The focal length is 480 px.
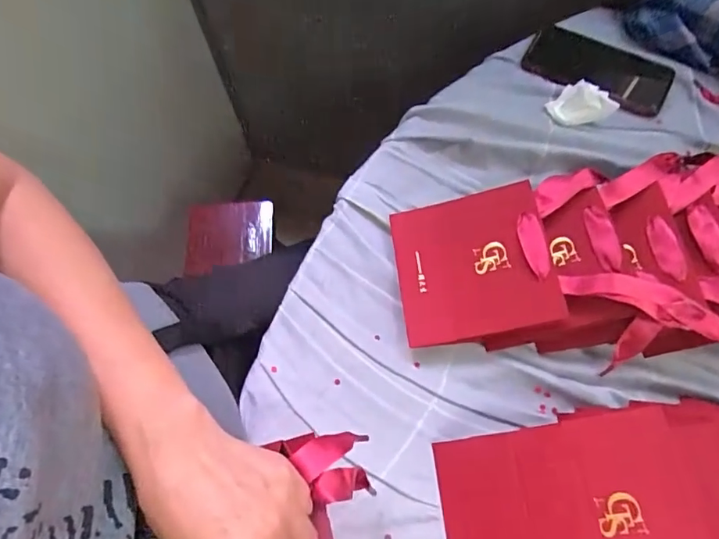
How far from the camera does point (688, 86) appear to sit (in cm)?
56.7

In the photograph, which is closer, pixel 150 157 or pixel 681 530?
pixel 681 530

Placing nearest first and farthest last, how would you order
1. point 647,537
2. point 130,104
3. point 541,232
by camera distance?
point 647,537, point 541,232, point 130,104

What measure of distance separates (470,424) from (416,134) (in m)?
0.311

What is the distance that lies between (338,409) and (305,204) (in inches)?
19.85

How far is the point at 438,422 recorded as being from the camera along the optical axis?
1.420ft

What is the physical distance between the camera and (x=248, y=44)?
469 millimetres

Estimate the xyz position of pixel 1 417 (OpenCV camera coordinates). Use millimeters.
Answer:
(-138, 57, 187)

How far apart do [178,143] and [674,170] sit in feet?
2.185

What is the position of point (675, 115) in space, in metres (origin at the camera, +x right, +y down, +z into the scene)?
(0.362, -0.177, 0.555)

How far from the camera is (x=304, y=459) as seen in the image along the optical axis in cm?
30.8

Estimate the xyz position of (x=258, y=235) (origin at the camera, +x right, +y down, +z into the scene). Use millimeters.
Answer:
(-187, -63, 894)

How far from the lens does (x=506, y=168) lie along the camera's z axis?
0.510 m

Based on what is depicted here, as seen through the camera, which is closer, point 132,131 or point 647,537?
point 647,537

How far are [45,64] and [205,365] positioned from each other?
532 millimetres

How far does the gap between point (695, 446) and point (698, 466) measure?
1.5cm

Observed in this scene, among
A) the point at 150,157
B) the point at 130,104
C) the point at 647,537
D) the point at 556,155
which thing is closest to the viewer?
the point at 647,537

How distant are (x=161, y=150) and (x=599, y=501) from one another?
0.749 meters

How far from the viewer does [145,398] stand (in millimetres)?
281

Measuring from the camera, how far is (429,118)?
21.57 inches

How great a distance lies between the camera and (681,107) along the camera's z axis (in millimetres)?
563

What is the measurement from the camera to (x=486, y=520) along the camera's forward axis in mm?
386

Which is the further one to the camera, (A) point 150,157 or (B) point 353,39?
(A) point 150,157
